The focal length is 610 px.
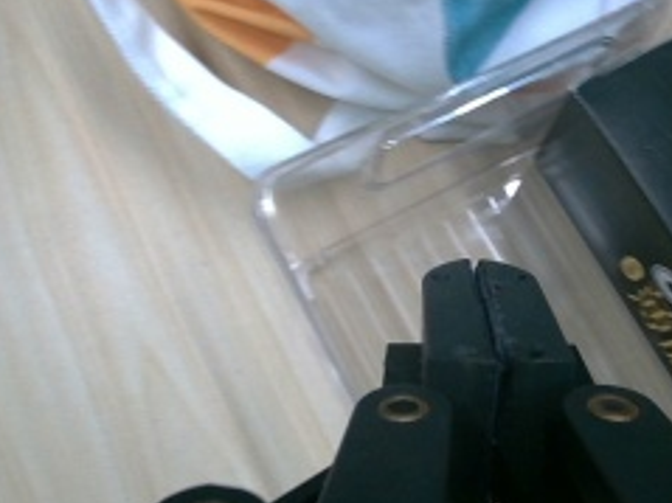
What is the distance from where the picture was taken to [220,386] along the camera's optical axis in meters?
0.218

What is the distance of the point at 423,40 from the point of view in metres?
0.182

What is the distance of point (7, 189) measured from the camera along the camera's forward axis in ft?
0.806

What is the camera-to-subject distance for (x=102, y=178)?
0.245 metres

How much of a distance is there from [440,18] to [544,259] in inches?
3.88

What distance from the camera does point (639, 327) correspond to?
0.698 feet

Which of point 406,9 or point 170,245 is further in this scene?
point 170,245

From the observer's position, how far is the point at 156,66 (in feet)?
0.697

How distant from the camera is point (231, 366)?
220mm

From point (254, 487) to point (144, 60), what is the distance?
14.5cm

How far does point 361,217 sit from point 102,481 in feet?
0.414

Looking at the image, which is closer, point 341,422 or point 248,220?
point 341,422

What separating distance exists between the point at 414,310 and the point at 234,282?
0.217ft

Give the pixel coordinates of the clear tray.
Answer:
(417, 217)

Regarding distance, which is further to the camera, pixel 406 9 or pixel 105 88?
pixel 105 88

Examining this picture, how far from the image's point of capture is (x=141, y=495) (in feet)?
0.685

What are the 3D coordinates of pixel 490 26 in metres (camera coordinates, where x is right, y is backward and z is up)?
(0.047, -0.183, 0.068)

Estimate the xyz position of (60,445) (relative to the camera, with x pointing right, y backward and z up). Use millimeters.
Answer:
(-91, -216, -65)
